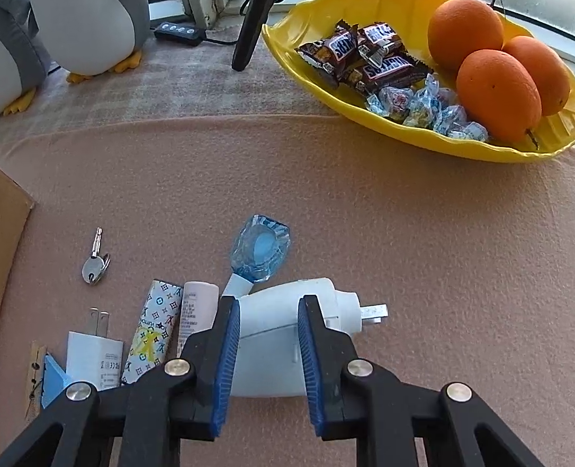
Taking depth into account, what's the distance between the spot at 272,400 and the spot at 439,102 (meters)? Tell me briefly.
0.223 meters
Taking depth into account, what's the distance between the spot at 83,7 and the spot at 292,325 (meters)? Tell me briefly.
0.333 meters
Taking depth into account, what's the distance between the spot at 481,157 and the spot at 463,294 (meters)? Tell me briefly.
0.086 meters
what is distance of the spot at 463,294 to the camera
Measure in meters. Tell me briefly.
Around 0.181 meters.
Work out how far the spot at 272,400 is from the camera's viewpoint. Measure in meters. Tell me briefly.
Maybe 0.165 meters.
